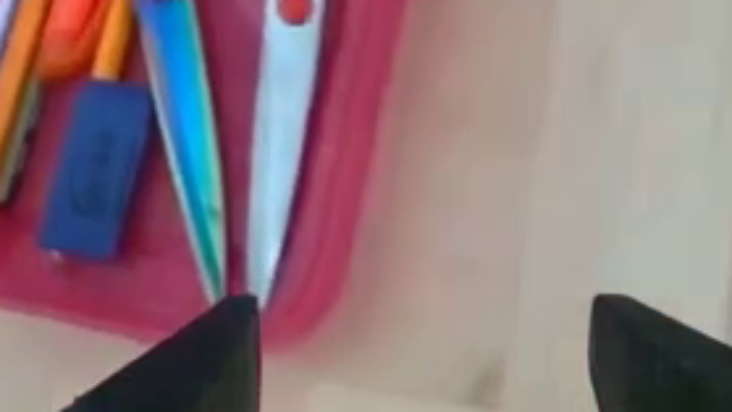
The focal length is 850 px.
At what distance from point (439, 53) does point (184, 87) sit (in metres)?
0.07

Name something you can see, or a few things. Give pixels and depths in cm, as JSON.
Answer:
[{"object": "small blue eraser", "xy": [90, 169], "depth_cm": 22.7}]

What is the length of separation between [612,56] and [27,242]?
0.17 m

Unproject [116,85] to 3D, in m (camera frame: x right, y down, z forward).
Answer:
(-0.069, -0.033, 0.233)

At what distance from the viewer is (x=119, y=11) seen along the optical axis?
0.781ft

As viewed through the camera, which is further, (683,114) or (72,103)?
(72,103)

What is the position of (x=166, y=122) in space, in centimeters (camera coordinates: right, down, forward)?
(-5.4, -2.3, 22.7)

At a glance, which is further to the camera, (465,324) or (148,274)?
(148,274)

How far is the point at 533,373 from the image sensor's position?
0.648 ft

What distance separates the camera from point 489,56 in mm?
219

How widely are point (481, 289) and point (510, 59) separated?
60 mm

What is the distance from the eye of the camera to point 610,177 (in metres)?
0.20

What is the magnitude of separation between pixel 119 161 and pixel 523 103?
4.22 inches

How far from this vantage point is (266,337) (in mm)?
210

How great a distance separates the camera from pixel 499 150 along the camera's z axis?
213mm

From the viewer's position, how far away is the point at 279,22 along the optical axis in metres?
0.23

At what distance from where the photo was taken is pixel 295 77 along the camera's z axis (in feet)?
0.73

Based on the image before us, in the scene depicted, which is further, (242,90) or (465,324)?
(242,90)
